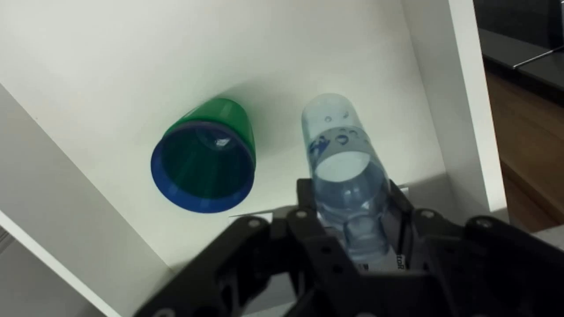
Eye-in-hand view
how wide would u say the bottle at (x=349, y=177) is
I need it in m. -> Somewhere near 0.034 m.
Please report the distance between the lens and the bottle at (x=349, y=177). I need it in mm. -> Depth: 147 mm.
